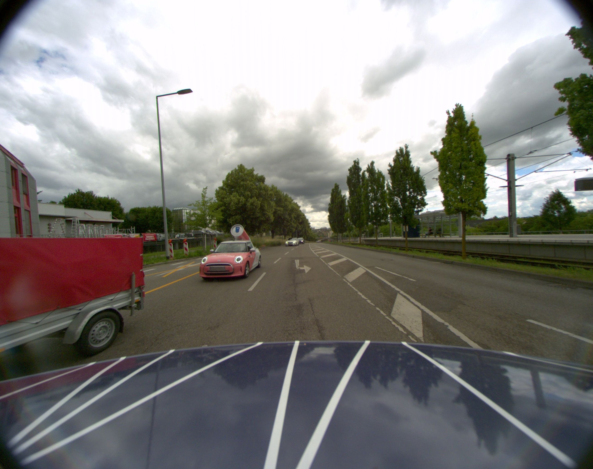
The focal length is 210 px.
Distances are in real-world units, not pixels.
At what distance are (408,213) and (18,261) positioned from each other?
1738 centimetres

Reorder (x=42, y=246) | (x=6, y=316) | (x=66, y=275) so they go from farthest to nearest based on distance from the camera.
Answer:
(x=42, y=246) > (x=66, y=275) > (x=6, y=316)

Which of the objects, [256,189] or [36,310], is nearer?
[36,310]

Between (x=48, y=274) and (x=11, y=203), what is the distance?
784 inches

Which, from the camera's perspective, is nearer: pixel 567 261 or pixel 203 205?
pixel 567 261

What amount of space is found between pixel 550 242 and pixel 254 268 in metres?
15.8

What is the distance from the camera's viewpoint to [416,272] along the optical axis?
8626 millimetres

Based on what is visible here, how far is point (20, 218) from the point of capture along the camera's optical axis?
15236 millimetres

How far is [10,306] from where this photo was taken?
215cm

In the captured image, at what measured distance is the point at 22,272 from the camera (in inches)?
88.7

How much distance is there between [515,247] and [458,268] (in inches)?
347

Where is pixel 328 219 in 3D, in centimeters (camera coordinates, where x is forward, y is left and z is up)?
(4306, -647, 364)

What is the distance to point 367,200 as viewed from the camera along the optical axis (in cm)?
2150

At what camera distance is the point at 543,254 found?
12184 mm

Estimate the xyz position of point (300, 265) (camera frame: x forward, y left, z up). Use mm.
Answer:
(11703, -188, -1578)

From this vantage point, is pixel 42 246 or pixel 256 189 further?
pixel 256 189

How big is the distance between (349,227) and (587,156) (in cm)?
2637

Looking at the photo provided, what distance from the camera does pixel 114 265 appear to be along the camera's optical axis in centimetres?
333

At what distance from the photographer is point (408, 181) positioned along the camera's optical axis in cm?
1547

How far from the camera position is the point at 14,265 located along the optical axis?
2.20 metres

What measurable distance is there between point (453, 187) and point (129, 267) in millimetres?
13214

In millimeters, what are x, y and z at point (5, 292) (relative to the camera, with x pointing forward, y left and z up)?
(2119, 2977, -563)

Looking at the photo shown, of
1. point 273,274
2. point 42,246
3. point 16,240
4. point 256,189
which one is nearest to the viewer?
point 273,274
